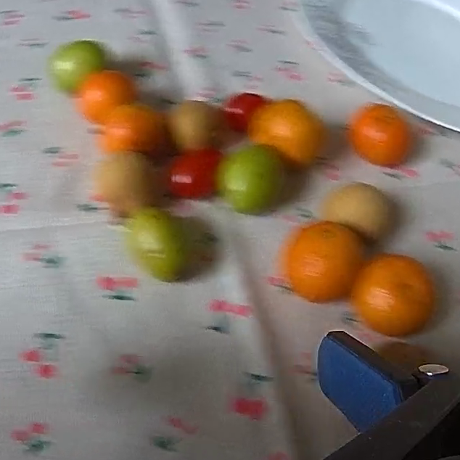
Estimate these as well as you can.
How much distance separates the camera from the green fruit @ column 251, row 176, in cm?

22.2

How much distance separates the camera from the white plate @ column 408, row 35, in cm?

33.8

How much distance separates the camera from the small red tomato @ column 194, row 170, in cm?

23.2

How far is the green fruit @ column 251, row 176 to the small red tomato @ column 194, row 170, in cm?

2.5

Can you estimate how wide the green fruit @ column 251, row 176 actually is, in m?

0.029

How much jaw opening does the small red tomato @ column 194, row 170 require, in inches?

0.8

